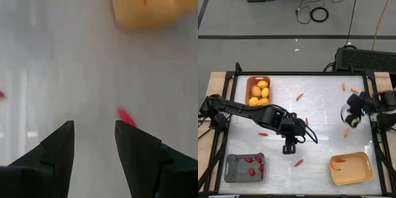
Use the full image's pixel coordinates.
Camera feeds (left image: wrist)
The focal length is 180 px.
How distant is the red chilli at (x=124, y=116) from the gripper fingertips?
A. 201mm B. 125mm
A
